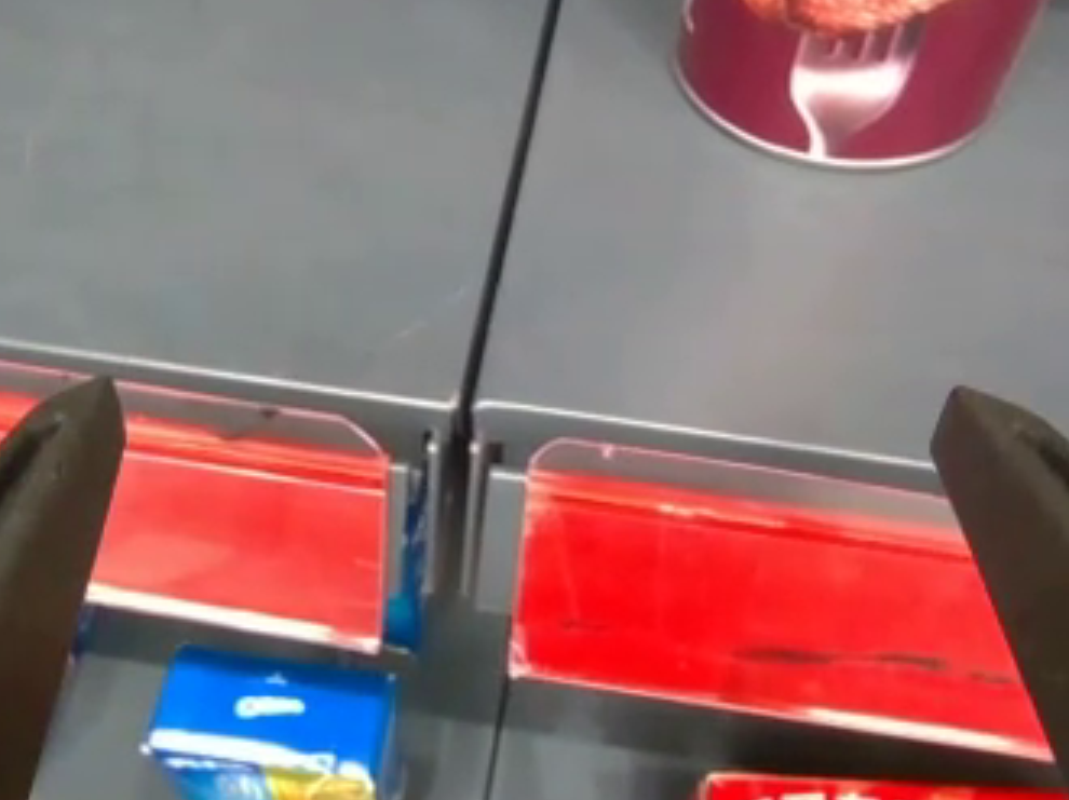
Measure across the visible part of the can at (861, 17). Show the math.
True size ≈ 6.7 cm
Opposite edges: (685, 17), (1034, 17)
Size in the image = 1034 - 685 = 349 px
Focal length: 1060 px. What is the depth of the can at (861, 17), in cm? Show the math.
Depth = focal length × true size / size in the image = 1060 × 6.7 / 349 = 20.3 cm
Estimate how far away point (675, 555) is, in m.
0.182
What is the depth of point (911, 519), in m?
0.176
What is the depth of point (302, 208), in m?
0.218
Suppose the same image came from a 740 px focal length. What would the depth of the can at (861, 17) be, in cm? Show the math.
Depth = focal length × true size / size in the image = 740 × 6.7 / 349 = 14.2 cm
